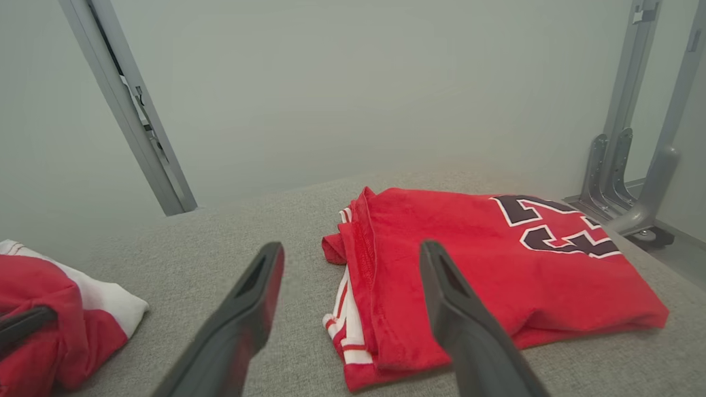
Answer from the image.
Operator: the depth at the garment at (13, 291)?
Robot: 0.19 m
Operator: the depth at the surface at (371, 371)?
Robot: 0.18 m
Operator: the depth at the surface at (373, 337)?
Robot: 0.19 m
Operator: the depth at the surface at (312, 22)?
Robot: 0.62 m
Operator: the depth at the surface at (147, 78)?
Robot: 0.62 m
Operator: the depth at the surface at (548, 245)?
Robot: 0.26 m
